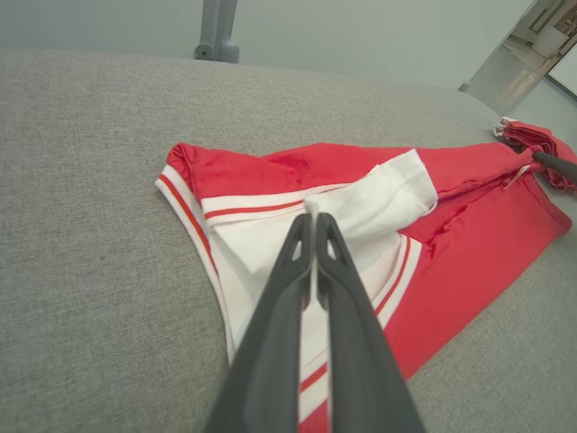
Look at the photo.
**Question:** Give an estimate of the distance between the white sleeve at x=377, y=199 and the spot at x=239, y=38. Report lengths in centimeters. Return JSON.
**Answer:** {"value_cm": 61.4}

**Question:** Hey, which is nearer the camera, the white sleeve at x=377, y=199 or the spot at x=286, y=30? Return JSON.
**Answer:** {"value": "white sleeve at x=377, y=199"}

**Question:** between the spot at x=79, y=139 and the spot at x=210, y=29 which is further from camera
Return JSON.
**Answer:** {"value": "spot at x=210, y=29"}

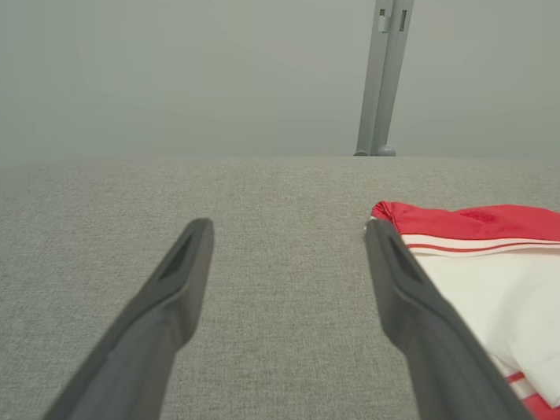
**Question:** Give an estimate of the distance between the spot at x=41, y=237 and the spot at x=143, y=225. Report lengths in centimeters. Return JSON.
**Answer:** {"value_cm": 8.2}

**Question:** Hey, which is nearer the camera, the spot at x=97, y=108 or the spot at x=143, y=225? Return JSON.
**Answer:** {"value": "spot at x=143, y=225"}

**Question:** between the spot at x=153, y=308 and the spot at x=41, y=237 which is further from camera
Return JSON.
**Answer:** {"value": "spot at x=41, y=237"}

